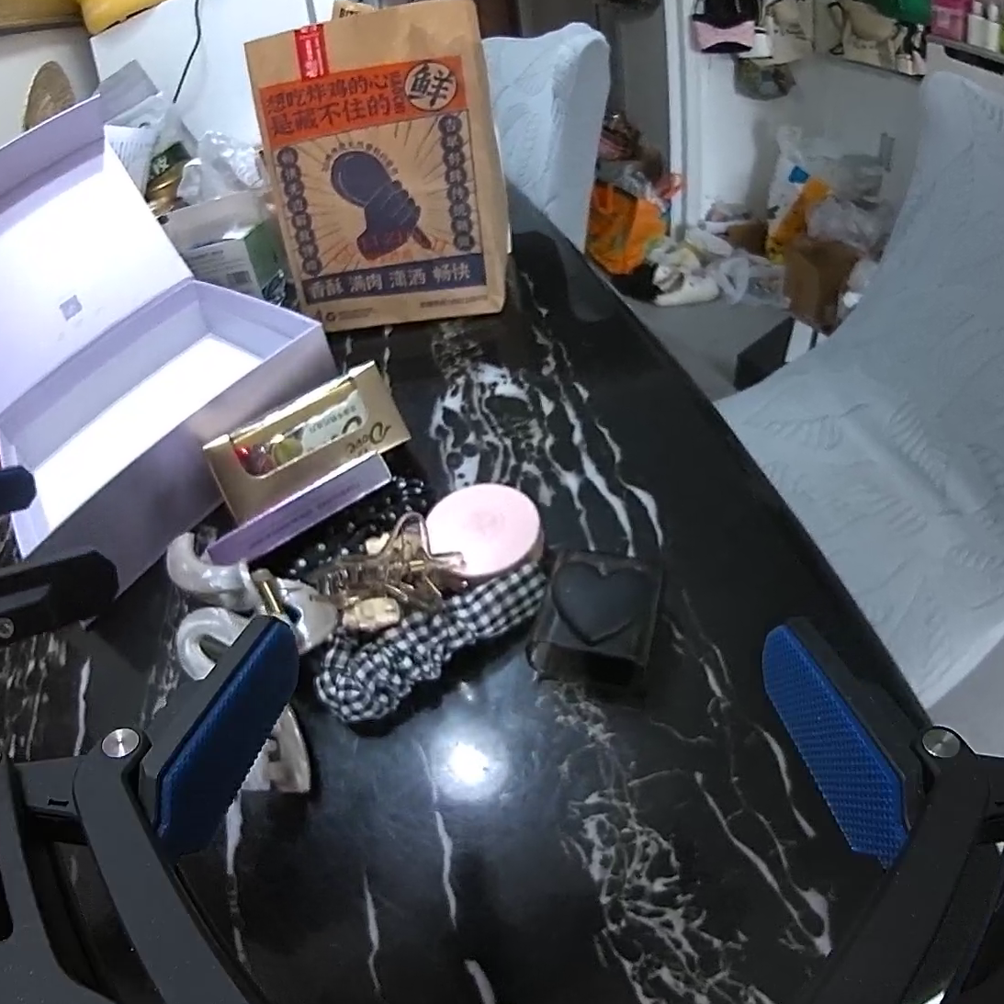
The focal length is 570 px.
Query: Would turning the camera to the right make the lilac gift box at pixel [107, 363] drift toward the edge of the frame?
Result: Yes.
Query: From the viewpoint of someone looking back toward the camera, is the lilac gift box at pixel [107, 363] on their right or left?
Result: Right.
